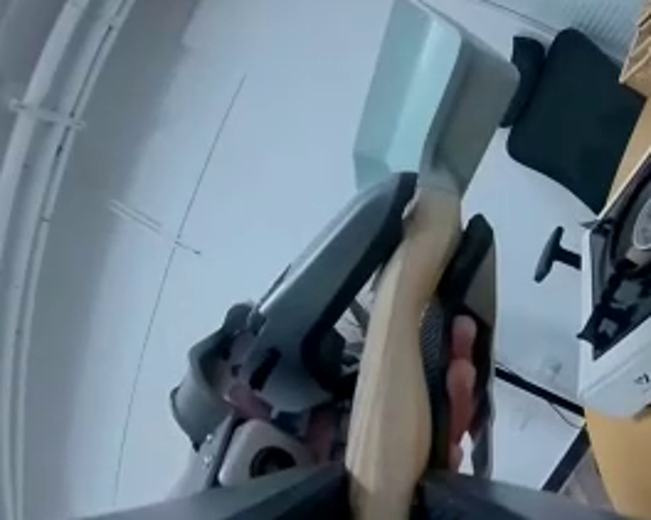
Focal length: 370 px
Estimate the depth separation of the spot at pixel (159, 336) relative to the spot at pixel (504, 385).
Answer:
By about 1.5 ft.
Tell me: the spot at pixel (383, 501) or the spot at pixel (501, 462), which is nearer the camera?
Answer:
Closer: the spot at pixel (383, 501)
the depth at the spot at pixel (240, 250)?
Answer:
The camera is 5.4 ft from the spot at pixel (240, 250).
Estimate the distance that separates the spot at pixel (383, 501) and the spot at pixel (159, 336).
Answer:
That's roughly 6.4 ft.
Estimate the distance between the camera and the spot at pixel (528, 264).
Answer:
It's about 4.3 ft away.
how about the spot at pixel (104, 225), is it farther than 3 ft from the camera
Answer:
yes
